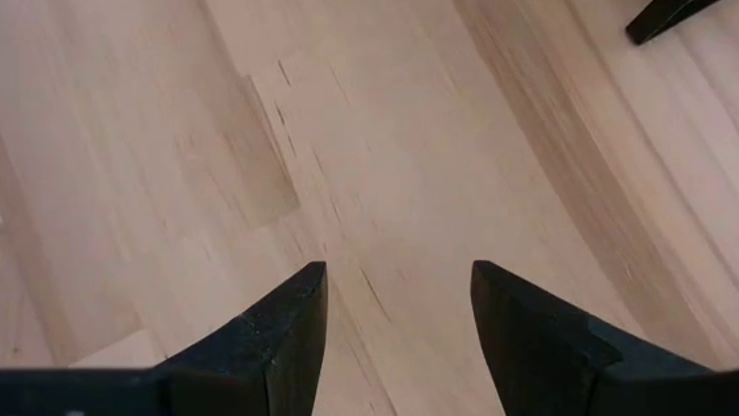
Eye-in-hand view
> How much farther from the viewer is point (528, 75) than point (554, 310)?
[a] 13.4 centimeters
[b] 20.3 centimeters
a
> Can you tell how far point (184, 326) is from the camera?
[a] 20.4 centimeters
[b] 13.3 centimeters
a
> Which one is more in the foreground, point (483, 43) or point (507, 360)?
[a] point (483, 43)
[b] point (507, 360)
b
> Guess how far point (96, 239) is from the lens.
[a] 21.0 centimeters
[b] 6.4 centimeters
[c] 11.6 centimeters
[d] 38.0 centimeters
a
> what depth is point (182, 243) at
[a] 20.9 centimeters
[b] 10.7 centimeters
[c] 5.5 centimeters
a
